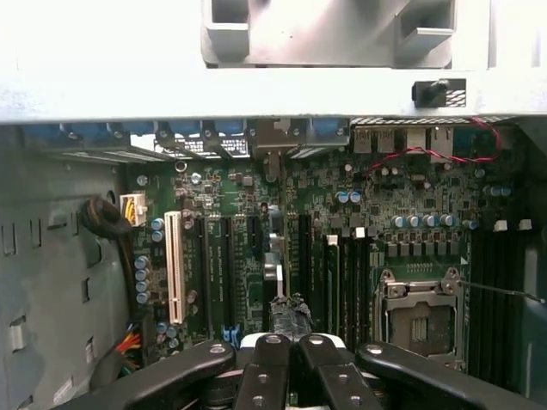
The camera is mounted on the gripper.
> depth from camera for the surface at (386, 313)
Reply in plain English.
In this image, the depth of the surface at (386, 313) is roughly 27.5 centimeters.
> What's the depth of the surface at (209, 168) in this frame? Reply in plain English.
The surface at (209, 168) appears at a camera distance of 26.5 centimeters.
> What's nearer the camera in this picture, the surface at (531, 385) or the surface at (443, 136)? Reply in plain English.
In the comparison between the surface at (531, 385) and the surface at (443, 136), the closer to the camera is the surface at (443, 136).
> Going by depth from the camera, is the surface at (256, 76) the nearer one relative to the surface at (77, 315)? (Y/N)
Y
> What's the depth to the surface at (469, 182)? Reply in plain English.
The distance from the camera to the surface at (469, 182) is 27.5 centimeters.
